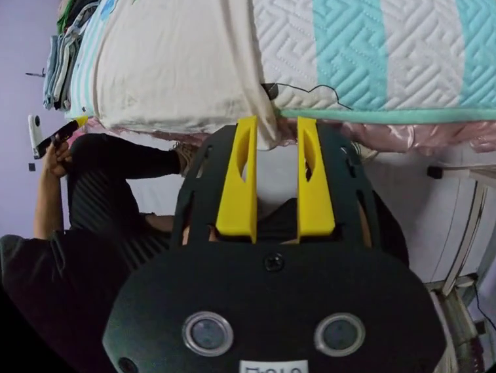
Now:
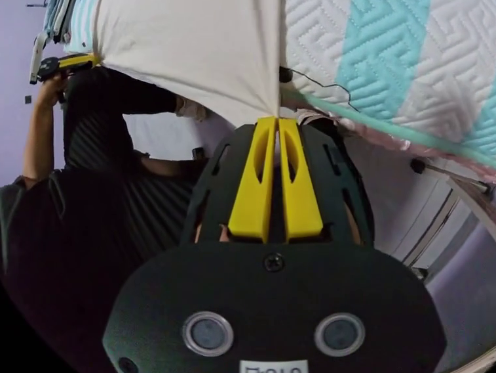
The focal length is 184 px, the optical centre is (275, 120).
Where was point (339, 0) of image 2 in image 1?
[302, 12]
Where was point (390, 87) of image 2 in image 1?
[369, 71]
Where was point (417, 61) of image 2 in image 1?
[384, 39]
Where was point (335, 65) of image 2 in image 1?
[314, 66]
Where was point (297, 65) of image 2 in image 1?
[280, 78]
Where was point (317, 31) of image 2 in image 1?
[290, 43]
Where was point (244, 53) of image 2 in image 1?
[231, 81]
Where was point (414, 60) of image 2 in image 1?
[382, 39]
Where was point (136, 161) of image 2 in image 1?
[142, 220]
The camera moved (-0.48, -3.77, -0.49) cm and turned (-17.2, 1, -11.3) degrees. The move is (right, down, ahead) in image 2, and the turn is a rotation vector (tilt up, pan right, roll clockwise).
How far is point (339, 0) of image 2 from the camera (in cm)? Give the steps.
In image 1: (302, 12)
Lens distortion: too large to triangulate
Estimated depth ~ 12.0 cm
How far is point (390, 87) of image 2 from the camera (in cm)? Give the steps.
In image 1: (369, 71)
Lens distortion: too large to triangulate
Estimated depth ~ 12.9 cm
